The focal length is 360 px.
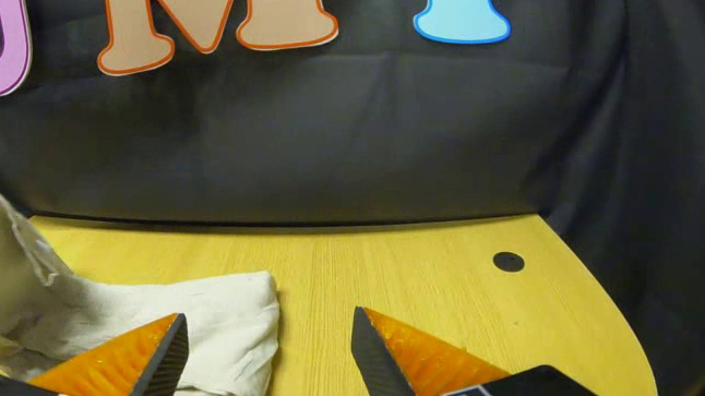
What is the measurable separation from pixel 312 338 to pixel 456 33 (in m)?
0.51

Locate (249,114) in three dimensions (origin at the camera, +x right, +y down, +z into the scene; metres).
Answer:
(-0.145, -0.137, 0.470)

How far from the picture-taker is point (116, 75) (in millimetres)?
392

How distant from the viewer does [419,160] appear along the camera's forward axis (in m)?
0.54

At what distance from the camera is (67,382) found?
69 mm

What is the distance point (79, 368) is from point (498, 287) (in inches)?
19.77

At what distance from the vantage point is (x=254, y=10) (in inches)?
15.48

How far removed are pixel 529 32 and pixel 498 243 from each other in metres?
0.40

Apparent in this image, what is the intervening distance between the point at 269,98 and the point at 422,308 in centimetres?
38.9

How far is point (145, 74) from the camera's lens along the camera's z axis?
40.4cm

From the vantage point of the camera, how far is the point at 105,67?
0.38 metres

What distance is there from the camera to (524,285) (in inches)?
18.47

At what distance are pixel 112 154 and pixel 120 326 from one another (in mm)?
320

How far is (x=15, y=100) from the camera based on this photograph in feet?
1.17

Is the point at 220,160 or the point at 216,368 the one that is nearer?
the point at 216,368

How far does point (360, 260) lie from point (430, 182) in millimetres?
179

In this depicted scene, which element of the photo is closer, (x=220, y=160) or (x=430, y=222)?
(x=220, y=160)

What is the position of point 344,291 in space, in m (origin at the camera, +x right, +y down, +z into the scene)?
(-0.006, 0.147, 0.469)

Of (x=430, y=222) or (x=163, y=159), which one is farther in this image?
(x=430, y=222)

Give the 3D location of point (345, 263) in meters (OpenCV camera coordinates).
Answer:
(-0.008, 0.114, 0.527)

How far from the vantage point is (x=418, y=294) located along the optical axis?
46.5 cm
